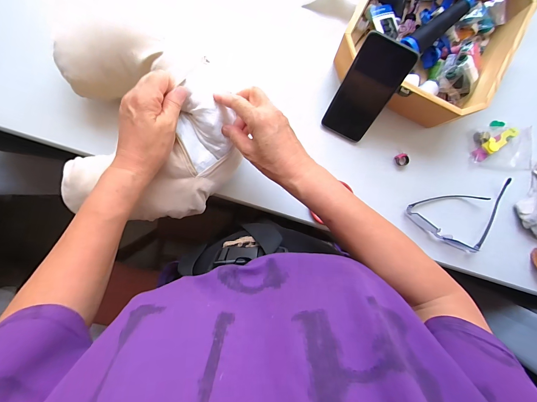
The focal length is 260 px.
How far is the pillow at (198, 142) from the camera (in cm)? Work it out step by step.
Edges: (143, 23), (143, 220)
Real span ~ 27.6 cm
Span in pixels = 220 - 23 = 197 px
Distance from the camera = focal length * real span / span in pixels = 260 * 27.6 / 197 = 36.4 cm
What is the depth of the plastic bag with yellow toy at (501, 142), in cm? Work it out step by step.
Edges: (470, 151), (532, 151)
Real span ~ 10.8 cm
Span in pixels = 532 - 470 = 62 px
Distance from the camera = focal length * real span / span in pixels = 260 * 10.8 / 62 = 45.3 cm
